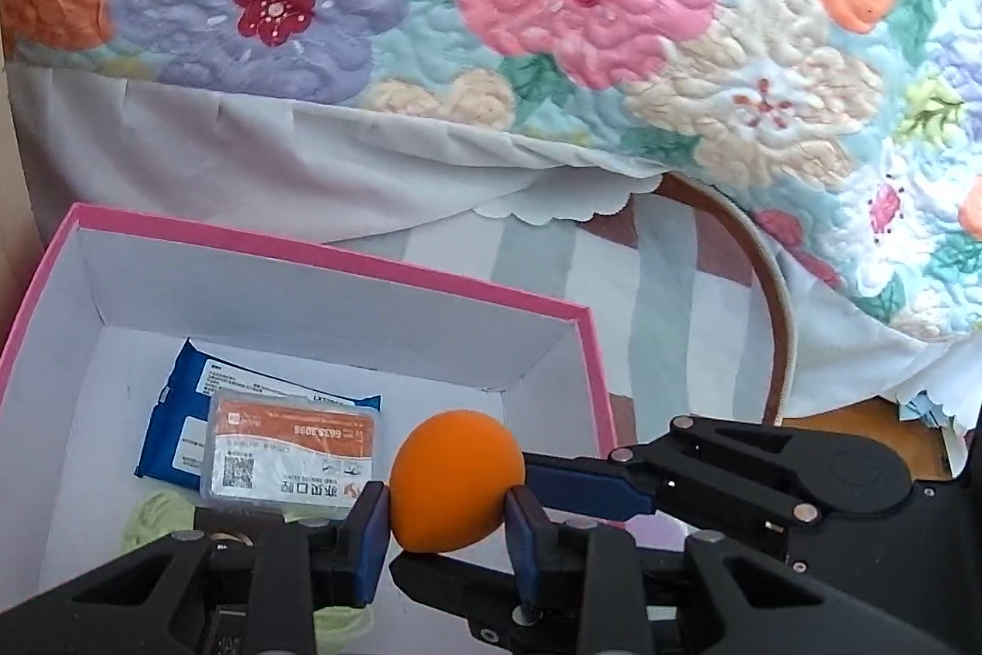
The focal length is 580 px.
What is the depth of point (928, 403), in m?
0.593
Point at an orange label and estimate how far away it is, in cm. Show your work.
Location: (291, 454)
Edge pixels: (204, 446), (373, 464)
Span in the image = sqrt((373 - 204)^2 + (464 - 446)^2) = 170 px
True span ≈ 8.6 cm
Distance = focal length * true span / span in the image = 580 * 8.6 / 170 = 29.3 cm
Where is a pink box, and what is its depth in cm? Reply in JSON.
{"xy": [12, 381], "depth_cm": 19.5}
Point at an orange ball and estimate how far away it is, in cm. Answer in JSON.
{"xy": [455, 482], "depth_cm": 15.4}
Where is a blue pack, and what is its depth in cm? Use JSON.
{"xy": [175, 421], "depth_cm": 29.4}
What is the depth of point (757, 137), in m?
0.319
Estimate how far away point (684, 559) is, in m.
0.091
